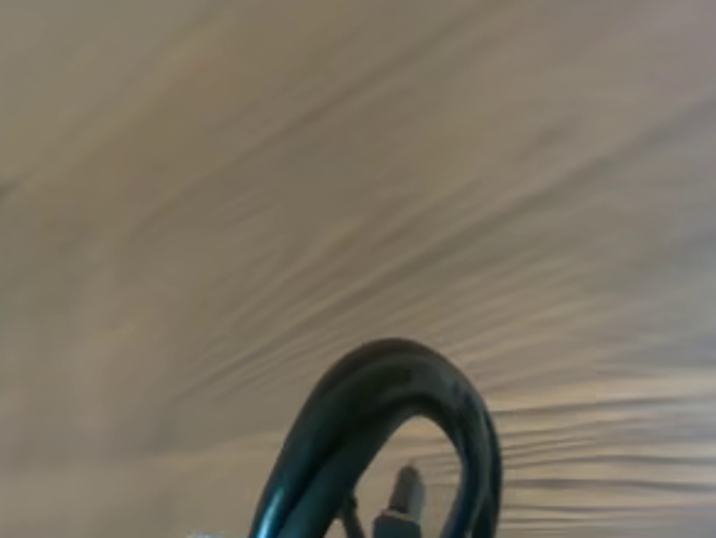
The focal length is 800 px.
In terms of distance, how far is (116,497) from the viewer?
1.982ft

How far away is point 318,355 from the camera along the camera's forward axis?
468mm

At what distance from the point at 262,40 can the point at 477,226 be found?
0.924 feet

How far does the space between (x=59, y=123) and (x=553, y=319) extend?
66.8 centimetres

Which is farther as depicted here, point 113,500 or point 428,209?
point 113,500

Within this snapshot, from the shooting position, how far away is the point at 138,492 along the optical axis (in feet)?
1.91

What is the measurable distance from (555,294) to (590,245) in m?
0.03

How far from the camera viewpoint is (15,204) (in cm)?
95.6

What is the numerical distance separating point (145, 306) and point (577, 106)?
396 mm

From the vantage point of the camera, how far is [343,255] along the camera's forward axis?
0.47 meters

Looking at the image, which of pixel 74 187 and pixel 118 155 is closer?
pixel 118 155

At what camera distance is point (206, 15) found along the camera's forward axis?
0.68 meters

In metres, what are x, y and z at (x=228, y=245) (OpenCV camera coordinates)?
(-0.095, -0.017, 0.570)

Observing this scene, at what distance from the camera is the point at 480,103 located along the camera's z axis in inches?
16.62

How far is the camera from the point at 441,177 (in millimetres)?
430

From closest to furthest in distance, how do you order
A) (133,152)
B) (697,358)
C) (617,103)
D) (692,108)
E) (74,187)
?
(697,358) < (692,108) < (617,103) < (133,152) < (74,187)

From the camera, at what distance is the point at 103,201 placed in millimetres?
750

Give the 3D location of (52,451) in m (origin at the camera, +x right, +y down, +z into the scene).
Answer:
(-0.286, 0.171, 0.713)

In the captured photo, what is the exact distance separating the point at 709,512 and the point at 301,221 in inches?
11.65

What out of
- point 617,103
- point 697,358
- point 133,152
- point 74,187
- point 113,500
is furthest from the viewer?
point 74,187

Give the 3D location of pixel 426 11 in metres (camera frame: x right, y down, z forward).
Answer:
(0.038, -0.149, 0.470)

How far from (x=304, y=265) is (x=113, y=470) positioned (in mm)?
260

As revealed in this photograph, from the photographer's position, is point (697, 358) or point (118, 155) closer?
point (697, 358)
